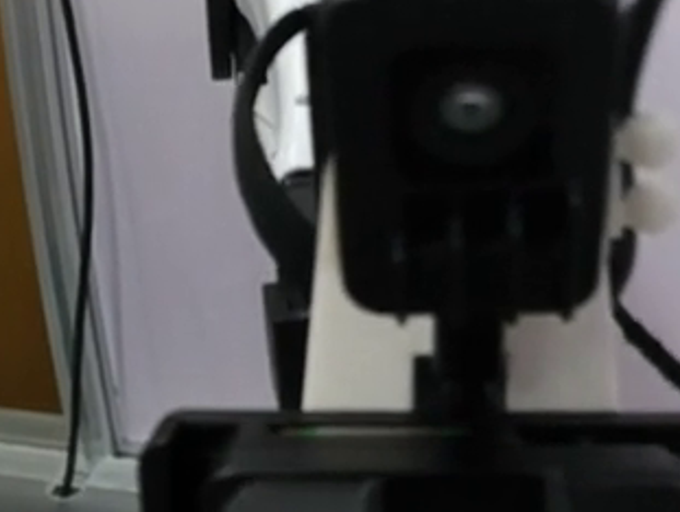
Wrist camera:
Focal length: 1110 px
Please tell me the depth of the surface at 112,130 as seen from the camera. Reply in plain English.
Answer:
The distance from the camera to the surface at 112,130 is 28.6 inches.
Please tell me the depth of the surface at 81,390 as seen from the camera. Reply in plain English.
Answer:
The distance from the camera to the surface at 81,390 is 31.0 inches.
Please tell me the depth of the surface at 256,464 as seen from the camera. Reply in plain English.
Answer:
The distance from the camera to the surface at 256,464 is 6.2 inches.
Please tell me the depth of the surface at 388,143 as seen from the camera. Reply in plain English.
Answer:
The distance from the camera to the surface at 388,143 is 5.3 inches.
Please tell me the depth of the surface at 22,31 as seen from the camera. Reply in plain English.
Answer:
The distance from the camera to the surface at 22,31 is 27.2 inches.
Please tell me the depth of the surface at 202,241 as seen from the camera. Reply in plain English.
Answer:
The distance from the camera to the surface at 202,241 is 29.2 inches.
